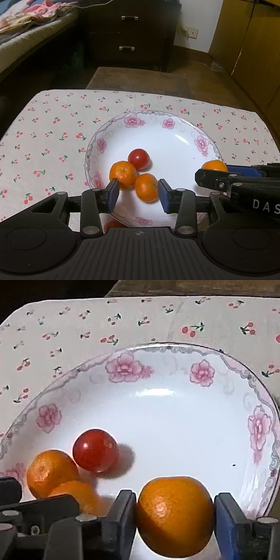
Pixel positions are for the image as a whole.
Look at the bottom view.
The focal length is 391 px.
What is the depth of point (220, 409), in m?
0.247
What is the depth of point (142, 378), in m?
0.281
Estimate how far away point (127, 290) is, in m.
0.429
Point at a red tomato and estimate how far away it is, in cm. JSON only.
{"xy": [95, 448], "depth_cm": 23.6}
